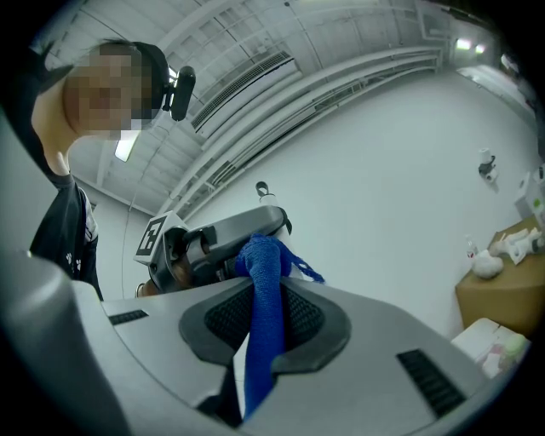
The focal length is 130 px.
The distance separating pixel [325, 232] and the blue cloth at [260, 266] is roughly 876 millimeters.
The vector from pixel [292, 169] to pixel [370, 187] has a length of 749 millimeters.
The actual distance between pixel [169, 184] and pixel [213, 142] is close to 1201 millimeters.
Along the camera's viewing axis, pixel [213, 142] is 1298 millimeters out.
Along the camera's viewing axis, the blue cloth at [260, 266] is 96 millimeters out.
The estimated depth of pixel [370, 187] from the camera is 793 millimeters.
The distance between the lens and pixel [381, 255] is 612 millimeters.
